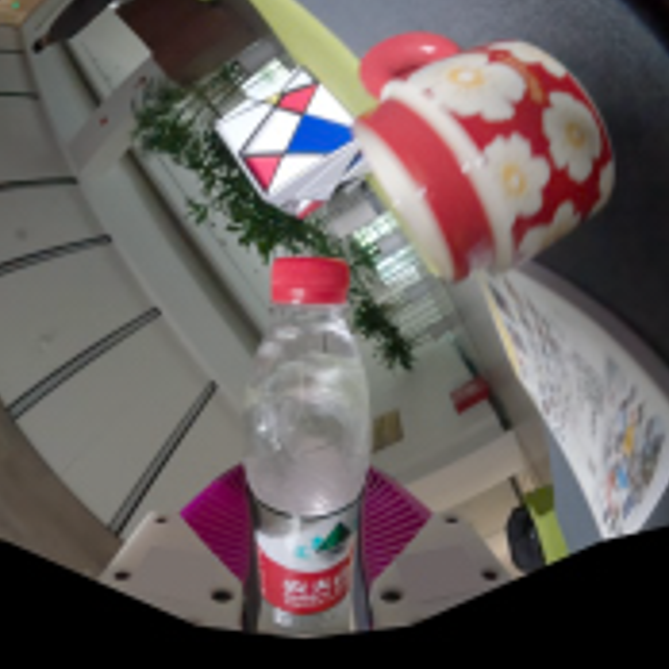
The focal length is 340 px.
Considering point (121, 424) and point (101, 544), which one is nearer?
point (101, 544)

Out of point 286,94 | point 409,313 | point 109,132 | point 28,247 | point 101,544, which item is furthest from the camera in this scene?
point 409,313

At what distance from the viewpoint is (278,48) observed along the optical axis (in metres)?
2.579

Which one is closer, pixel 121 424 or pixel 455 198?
pixel 455 198

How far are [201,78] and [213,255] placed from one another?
3.186 meters

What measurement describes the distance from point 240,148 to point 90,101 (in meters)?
7.327

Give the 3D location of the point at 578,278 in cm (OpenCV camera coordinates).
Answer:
(15.9, -3.5, 17.1)

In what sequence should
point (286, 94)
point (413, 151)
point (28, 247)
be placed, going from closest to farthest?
point (413, 151), point (286, 94), point (28, 247)

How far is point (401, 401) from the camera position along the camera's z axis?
5.992 m

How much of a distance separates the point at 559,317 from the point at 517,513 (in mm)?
1595

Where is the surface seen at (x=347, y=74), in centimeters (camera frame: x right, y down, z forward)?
(2.5, -31.9, 32.2)

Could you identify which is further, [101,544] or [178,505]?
[178,505]

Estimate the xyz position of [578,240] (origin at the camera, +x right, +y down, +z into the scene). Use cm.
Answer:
(14.2, -5.3, 14.8)

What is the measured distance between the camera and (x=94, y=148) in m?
3.052

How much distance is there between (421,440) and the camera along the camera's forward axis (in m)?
4.867

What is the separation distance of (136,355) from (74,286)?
3.428 feet

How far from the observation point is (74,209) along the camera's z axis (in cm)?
305.4

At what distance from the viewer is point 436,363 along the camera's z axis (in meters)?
6.374

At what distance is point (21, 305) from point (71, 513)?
6.121ft

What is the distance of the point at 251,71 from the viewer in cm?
276.8

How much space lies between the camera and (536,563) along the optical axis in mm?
1068

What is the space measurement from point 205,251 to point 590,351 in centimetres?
610.3

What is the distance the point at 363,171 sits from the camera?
660 millimetres
